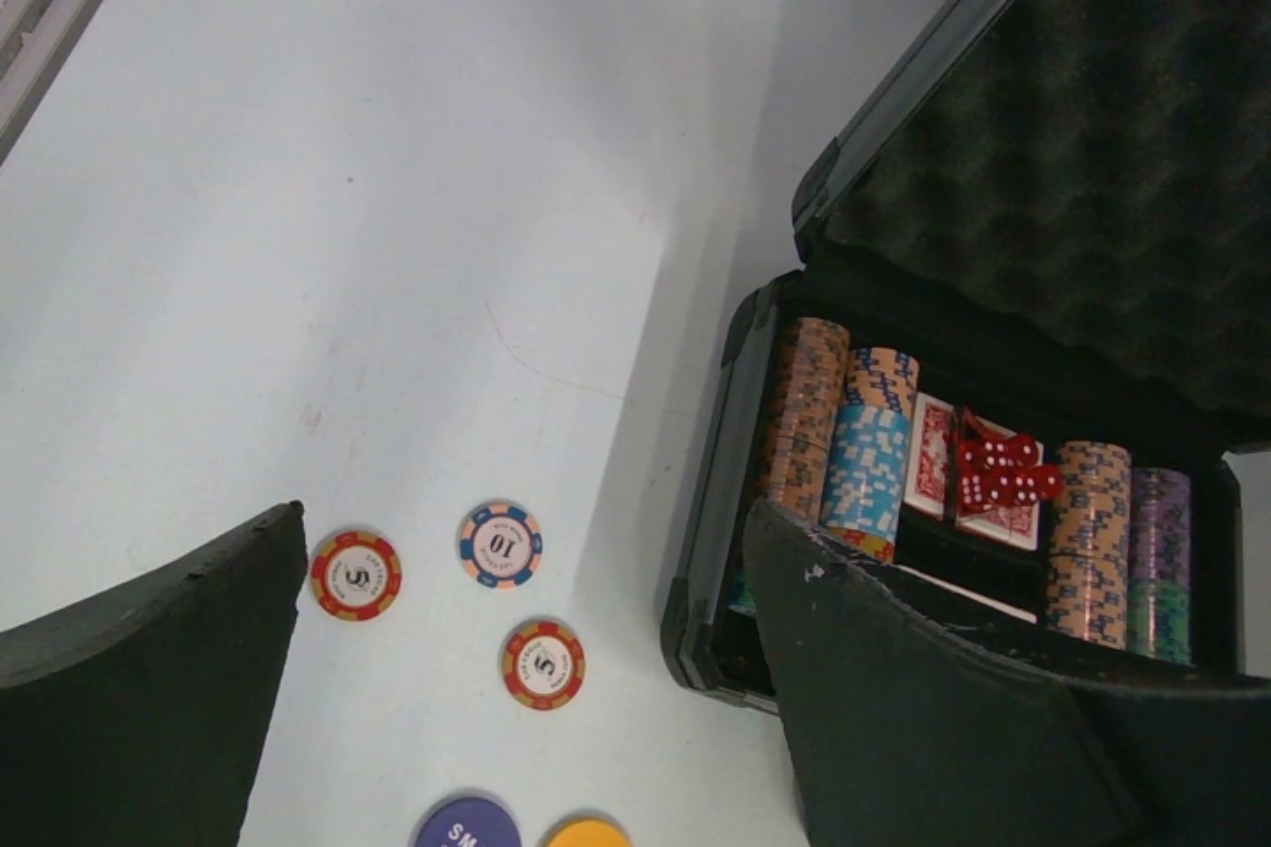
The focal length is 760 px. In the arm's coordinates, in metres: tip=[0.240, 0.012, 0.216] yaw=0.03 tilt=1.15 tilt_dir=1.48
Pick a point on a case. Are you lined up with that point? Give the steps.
Case: pixel (1037, 193)
Going straight down, the gripper lands at: (408, 582)
Gap right in the picture ≈ 0.271 m
Gap up in the picture ≈ 0.174 m
Picture right, in the arm's axes = (cos(yaw), sin(yaw)) = (cos(0.03), sin(0.03)) = (1.000, 0.030)
Picture up, in the arm's axes = (-sin(yaw), cos(yaw)) = (-0.030, 1.000)
Move = gap right × picture right + gap up × picture up = 0.271 × (1.000, 0.030) + 0.174 × (-0.030, 1.000) = (0.266, 0.182) m
New position = tip + move = (0.240, 0.012) + (0.266, 0.182) = (0.506, 0.194) m
Distance to move = √(0.266² + 0.182²) = 0.322 m
Lined up (within 0.02 m)? 0.322 ≥ 0.02, so no
